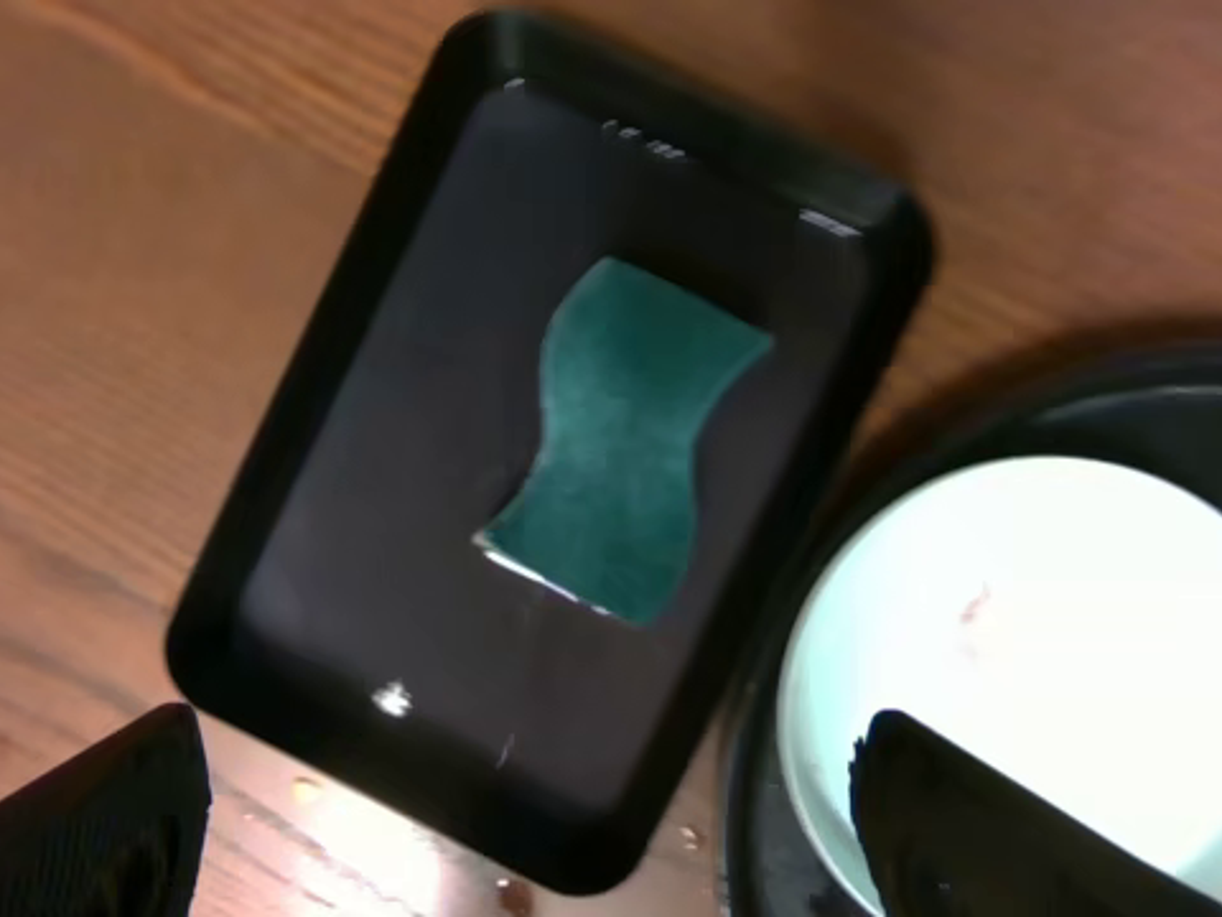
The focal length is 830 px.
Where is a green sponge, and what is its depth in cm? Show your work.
Pixel: (645, 352)
Endpoints: (563, 591), (677, 288)
Span in the image = sqrt((677 - 563)^2 + (591 - 288)^2) = 324 px
True span ≈ 11.4 cm
Distance from the camera = focal length * true span / span in the image = 830 * 11.4 / 324 = 29.2 cm
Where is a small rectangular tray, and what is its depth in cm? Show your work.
Pixel: (505, 711)
Endpoints: (377, 795), (712, 103)
Span in the image = sqrt((712 - 377)^2 + (795 - 103)^2) = 769 px
True span ≈ 27.7 cm
Distance from the camera = focal length * true span / span in the image = 830 * 27.7 / 769 = 29.9 cm
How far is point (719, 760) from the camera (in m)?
0.310
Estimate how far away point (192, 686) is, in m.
0.296
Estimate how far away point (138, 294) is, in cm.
33.5
